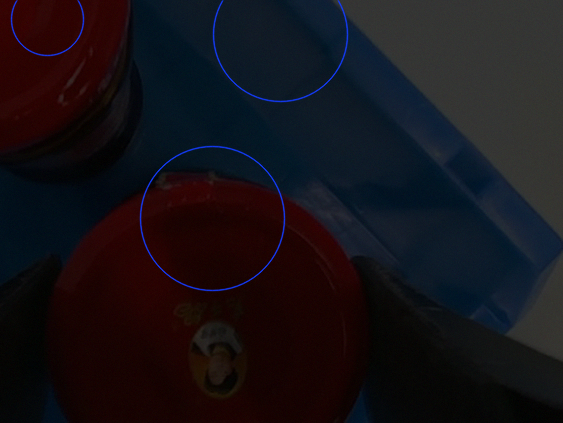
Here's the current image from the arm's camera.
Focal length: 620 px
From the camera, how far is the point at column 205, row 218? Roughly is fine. About 0.11 meters.
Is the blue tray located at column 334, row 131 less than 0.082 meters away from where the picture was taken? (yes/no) No.
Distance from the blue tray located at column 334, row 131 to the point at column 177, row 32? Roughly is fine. About 0.10 meters.
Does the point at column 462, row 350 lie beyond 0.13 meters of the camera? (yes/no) No.
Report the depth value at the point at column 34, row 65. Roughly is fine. About 0.12 meters.
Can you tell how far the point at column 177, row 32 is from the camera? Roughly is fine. About 0.26 meters.
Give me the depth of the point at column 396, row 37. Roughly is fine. About 0.28 meters.
